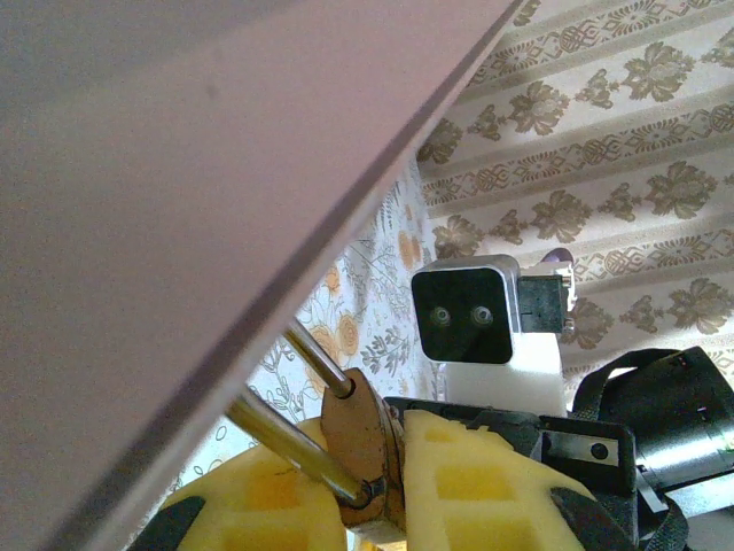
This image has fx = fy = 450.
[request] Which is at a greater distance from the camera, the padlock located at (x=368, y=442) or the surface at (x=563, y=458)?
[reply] The surface at (x=563, y=458).
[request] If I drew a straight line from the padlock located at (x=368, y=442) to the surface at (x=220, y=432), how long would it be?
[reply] 11.2 cm.
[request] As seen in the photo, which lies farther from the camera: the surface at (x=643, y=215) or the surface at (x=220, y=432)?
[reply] The surface at (x=643, y=215).
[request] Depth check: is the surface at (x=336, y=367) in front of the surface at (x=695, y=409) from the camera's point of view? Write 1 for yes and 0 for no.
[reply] 1
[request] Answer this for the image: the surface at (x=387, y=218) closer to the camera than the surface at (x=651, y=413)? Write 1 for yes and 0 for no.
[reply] 0
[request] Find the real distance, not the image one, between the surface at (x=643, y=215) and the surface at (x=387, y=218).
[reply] 34.4 cm.
